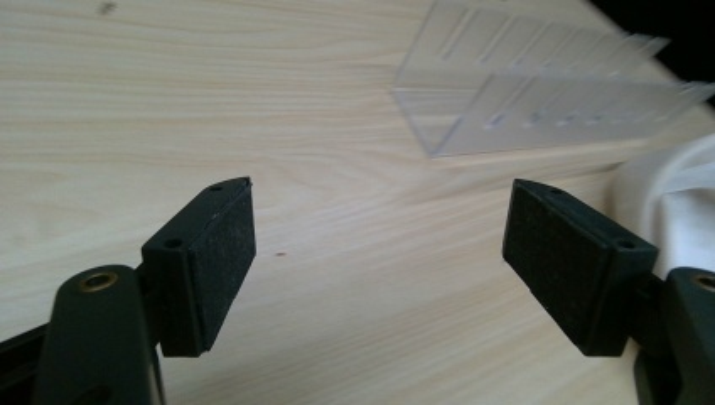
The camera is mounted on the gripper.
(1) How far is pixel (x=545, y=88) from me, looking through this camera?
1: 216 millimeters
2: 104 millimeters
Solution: 1
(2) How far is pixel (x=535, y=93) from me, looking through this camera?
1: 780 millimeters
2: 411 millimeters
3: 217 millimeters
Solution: 3
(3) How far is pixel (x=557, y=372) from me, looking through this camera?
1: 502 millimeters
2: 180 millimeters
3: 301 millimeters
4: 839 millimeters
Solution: 2
